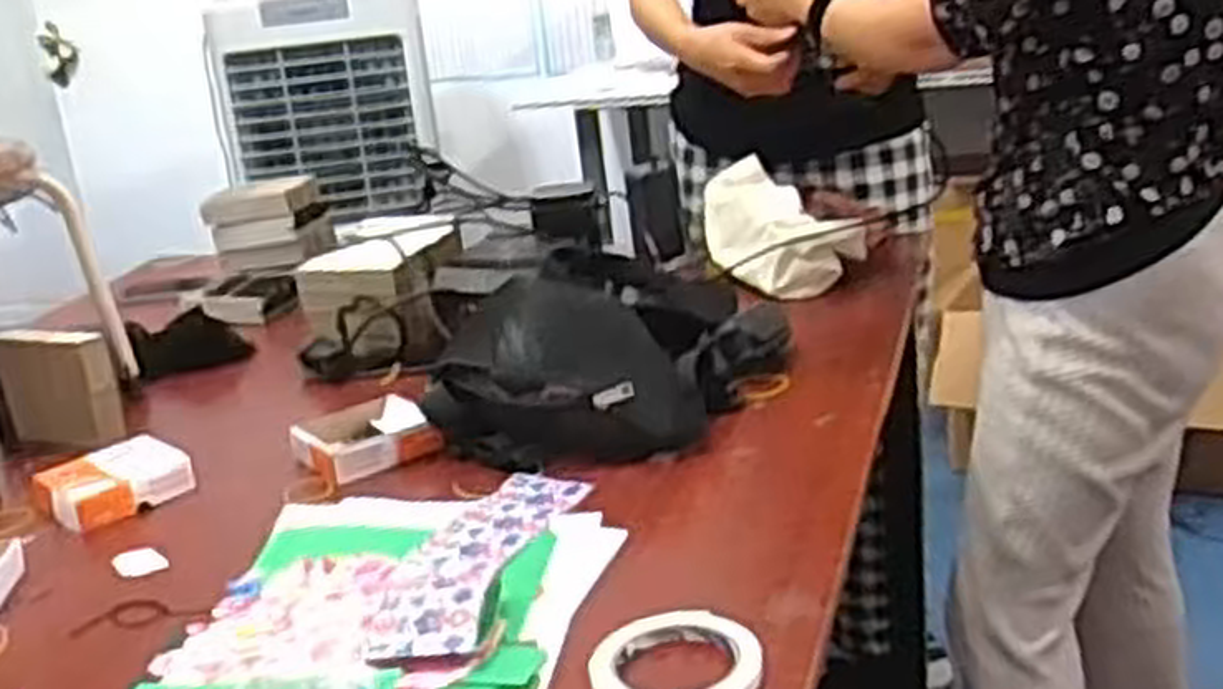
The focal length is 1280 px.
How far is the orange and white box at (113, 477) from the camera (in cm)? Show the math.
Edge pixels: (45, 509), (189, 454)
True size ≈ 13.8 cm
Size in pixels = sqrt((189 - 45)^2 + (509 - 454)^2) = 154 px
Depth = focal length * true size / size in pixels = 1280 * 13.8 / 154 = 114.7 cm
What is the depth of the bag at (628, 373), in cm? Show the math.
Edge pixels: (437, 359), (789, 359)
True size ≈ 34.6 cm
Size in pixels = 789 - 437 = 352 px
Depth = focal length * true size / size in pixels = 1280 * 34.6 / 352 = 125.8 cm
